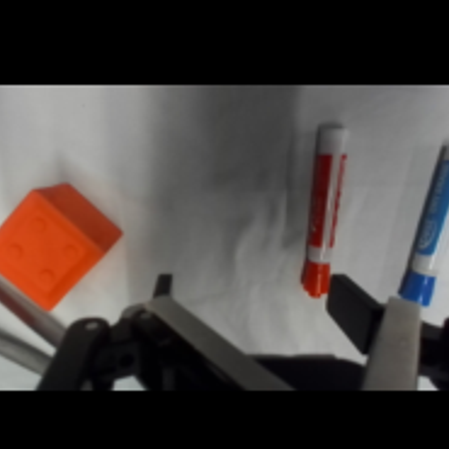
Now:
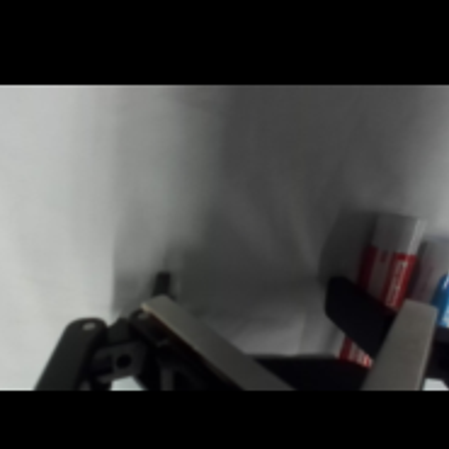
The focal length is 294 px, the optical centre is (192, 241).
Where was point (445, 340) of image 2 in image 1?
on the gripper
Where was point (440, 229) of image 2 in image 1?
out of view
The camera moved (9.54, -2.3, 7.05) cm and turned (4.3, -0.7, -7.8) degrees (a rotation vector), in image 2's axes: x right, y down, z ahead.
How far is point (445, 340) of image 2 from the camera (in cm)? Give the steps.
In image 1: it moves with the camera, so can't triangulate
Depth ≈ 10.1 cm
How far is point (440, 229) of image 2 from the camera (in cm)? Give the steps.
In image 1: out of view, so can't triangulate
Depth ≈ 15.0 cm
